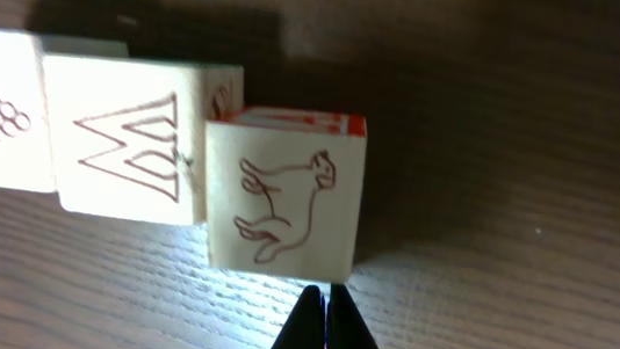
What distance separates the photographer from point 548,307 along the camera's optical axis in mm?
103

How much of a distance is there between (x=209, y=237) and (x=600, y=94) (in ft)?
0.310

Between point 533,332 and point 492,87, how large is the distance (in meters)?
0.071

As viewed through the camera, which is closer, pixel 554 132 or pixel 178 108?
pixel 178 108

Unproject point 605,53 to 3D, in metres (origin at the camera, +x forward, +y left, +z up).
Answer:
(0.084, -0.067, 0.028)

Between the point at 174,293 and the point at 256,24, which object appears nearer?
the point at 256,24

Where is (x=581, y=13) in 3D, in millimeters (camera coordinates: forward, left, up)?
(82, -61, 36)

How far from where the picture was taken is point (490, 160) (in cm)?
9.3

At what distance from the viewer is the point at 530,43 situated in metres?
0.085

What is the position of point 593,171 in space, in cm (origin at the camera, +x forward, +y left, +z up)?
(9.1, -7.0, 0.1)

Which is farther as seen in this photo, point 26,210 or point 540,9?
point 26,210

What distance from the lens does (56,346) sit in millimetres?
127

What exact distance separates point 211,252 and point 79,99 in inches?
1.49

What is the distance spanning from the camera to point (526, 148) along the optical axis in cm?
9.2

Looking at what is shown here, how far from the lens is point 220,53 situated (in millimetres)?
94

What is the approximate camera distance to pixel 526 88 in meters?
0.088

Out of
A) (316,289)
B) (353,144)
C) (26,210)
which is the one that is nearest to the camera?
(353,144)

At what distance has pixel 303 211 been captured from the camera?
0.072 meters

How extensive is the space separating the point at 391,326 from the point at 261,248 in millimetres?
57

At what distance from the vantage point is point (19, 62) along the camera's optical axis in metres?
0.069

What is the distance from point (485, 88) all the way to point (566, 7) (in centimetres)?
2.3

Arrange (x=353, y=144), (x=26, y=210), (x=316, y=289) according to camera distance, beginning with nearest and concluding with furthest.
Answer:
(x=353, y=144) → (x=316, y=289) → (x=26, y=210)
